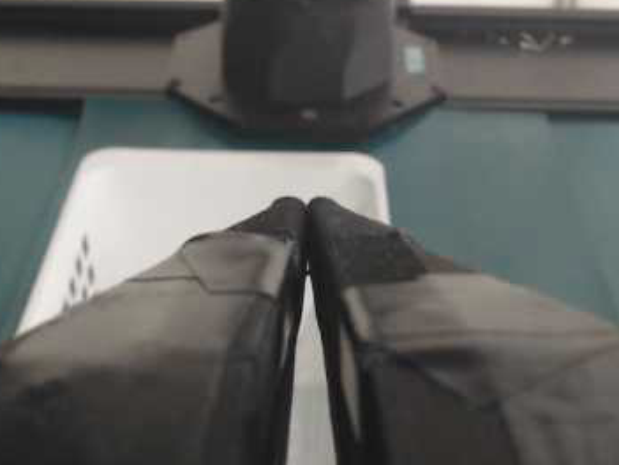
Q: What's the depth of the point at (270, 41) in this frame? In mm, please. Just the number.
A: 742
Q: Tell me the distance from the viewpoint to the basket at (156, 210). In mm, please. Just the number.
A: 526
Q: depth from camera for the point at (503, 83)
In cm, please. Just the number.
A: 85
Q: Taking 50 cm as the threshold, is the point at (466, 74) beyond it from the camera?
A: yes
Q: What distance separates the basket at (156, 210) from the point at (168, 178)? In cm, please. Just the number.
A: 2
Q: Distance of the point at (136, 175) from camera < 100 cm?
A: yes
